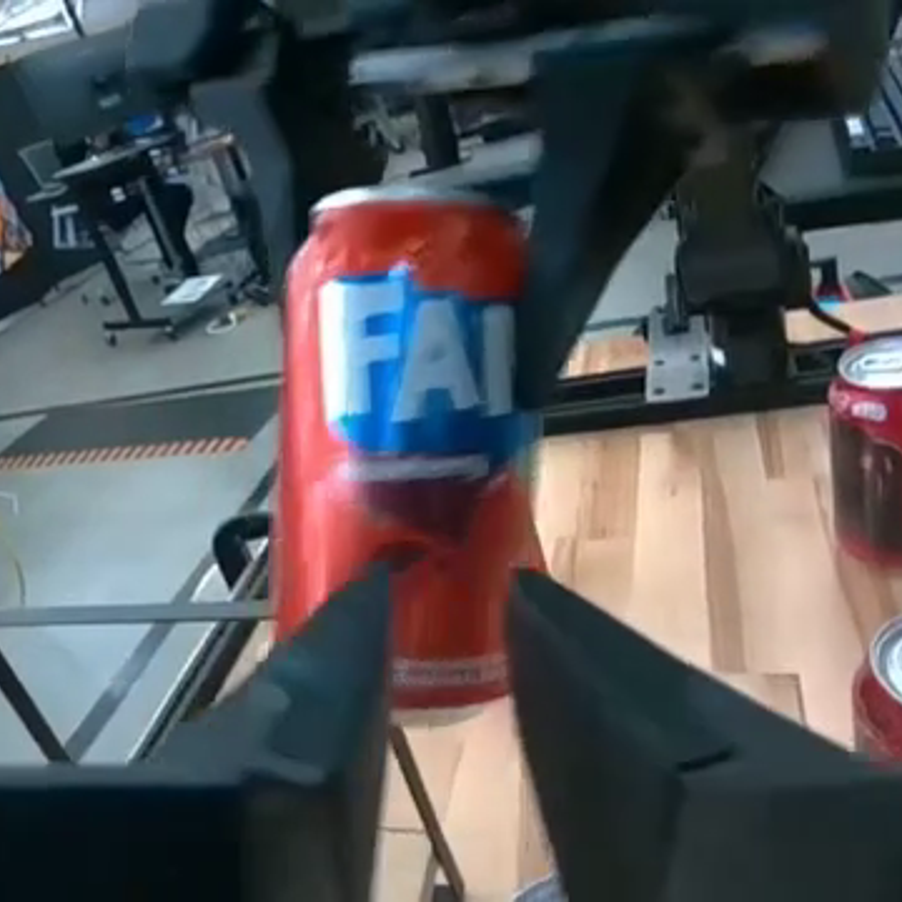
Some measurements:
Measured only along the gripper's pointing direction, how far away from the fingertips is the red cola can near column 404, row 427 (meters)?
Answer:
0.070 meters
Find the gripper displacement, left-right and up-down in the camera view, that aligns it with the red cola can near column 404, row 427. I need it in meters.
Answer:
left by 0.004 meters and up by 0.002 meters
